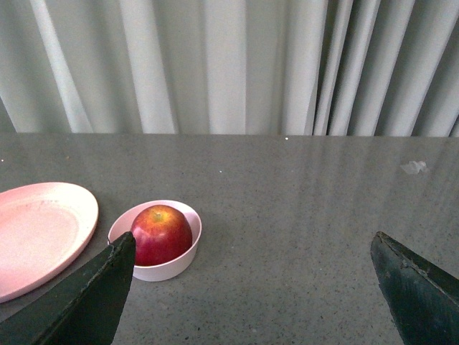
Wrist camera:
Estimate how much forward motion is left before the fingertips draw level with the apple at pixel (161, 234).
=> About 7.1 in
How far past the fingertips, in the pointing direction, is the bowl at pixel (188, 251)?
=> About 7.1 in
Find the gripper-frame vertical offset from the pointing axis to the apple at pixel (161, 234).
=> Down 6.2 in
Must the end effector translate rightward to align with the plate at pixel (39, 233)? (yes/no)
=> No
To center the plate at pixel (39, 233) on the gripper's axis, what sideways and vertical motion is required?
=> Left 11.5 in and down 8.5 in
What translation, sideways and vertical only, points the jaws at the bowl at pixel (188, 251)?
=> Left 2.3 in and down 7.3 in
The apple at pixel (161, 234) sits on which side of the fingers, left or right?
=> Left
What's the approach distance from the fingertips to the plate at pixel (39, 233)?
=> About 9.7 in
